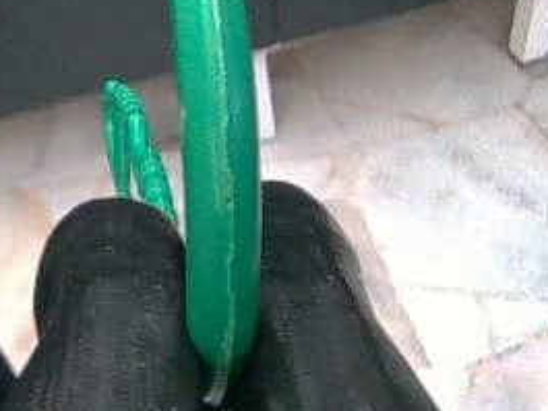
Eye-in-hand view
distance from point (156, 345) to point (263, 364) (cm)? Number only. 0.9
What's the camera's distance to point (484, 292) (cm)? Number only. 99.5
Depth-wise, which is further back, point (482, 407) or point (313, 292)? point (482, 407)
Which one is closer to the lens, point (313, 168) or point (222, 378), in this image? point (222, 378)
Checking: how far is point (156, 345) from my camera right now (cm)? Number only. 6.6
How far is point (263, 364) from where the picture was taken (cm)? Number only. 6.7
What is the true 3D distance from point (313, 168) to point (484, 292) (cm)? Number only. 27.6
